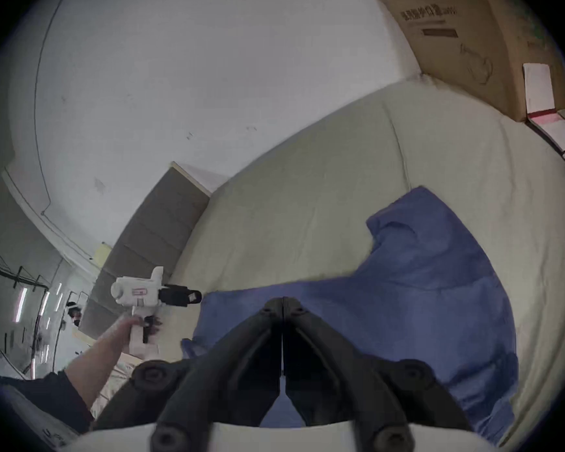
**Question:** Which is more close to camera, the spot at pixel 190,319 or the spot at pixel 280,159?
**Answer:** The spot at pixel 190,319.

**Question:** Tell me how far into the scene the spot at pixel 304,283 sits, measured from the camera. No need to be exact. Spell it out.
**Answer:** Thirty-two centimetres.

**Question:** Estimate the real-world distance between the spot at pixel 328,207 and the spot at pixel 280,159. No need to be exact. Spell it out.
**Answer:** Forty-seven centimetres.

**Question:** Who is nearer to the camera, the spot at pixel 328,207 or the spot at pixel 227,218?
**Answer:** The spot at pixel 328,207.

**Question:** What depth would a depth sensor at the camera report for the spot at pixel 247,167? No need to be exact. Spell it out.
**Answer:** One hundred six centimetres.

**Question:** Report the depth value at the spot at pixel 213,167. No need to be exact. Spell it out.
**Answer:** One hundred twelve centimetres.

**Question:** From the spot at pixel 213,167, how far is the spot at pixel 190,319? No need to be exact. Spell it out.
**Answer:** Ninety-four centimetres.

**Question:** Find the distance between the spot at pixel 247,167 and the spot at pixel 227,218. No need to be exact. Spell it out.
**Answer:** Forty-four centimetres.

